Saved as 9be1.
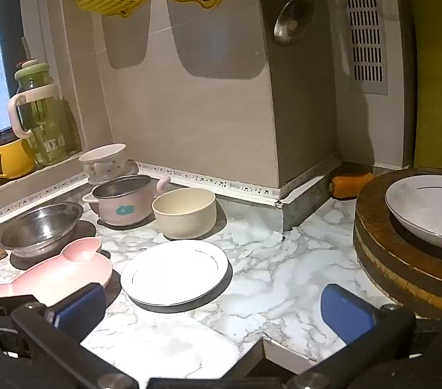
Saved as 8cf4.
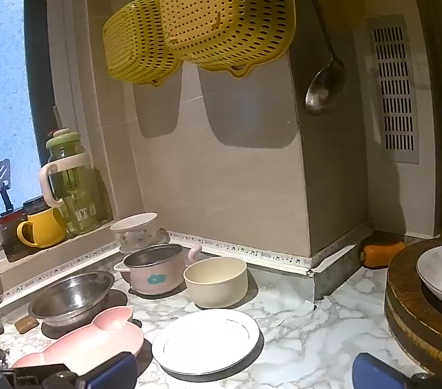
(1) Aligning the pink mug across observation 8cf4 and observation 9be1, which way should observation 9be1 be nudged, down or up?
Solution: down
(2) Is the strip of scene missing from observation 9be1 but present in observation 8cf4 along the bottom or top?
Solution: top
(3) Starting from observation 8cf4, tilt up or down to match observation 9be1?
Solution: down
